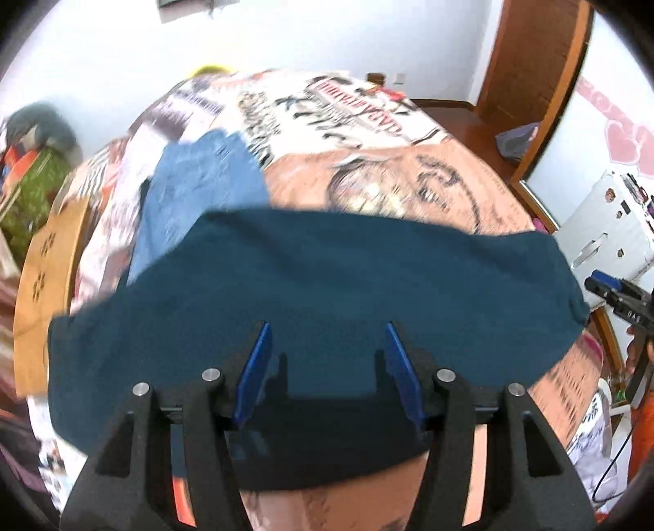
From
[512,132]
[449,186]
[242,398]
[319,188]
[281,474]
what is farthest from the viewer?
[512,132]

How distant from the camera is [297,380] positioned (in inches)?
6.01

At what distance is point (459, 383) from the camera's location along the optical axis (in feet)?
0.221

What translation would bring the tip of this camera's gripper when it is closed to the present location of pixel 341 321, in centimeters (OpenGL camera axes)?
(1.0, -0.7, -4.6)

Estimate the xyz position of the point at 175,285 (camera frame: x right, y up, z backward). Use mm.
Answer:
(-143, -21, -203)

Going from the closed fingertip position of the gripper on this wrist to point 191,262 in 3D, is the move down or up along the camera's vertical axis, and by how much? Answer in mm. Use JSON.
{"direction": "up", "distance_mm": 36}

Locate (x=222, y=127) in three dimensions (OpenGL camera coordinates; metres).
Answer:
(-0.220, 0.285, -0.434)

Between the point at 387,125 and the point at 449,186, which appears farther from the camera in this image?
the point at 387,125

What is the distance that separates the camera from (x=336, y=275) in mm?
199

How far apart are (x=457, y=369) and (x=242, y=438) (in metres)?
0.157

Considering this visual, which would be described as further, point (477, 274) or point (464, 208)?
point (464, 208)

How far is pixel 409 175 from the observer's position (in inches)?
13.01

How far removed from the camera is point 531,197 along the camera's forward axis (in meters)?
1.008

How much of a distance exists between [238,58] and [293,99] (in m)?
0.945

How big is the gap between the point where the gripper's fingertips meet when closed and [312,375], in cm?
4.7

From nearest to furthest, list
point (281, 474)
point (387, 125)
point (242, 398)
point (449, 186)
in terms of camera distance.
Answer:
1. point (242, 398)
2. point (281, 474)
3. point (449, 186)
4. point (387, 125)

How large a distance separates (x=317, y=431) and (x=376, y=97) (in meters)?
0.589

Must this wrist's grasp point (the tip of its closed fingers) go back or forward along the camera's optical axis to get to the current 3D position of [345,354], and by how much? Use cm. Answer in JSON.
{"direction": "forward", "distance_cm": 3.2}

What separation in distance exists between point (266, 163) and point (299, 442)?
1.171 ft

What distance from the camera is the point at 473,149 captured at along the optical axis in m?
1.339

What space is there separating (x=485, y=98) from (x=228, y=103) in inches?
85.27

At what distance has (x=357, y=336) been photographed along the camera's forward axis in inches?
6.69

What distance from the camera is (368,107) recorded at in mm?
442

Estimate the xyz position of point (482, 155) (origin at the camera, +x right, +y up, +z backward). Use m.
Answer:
(1.023, 0.717, -1.316)

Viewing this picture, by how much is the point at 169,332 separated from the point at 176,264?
0.229ft

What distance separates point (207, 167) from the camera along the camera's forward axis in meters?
0.352
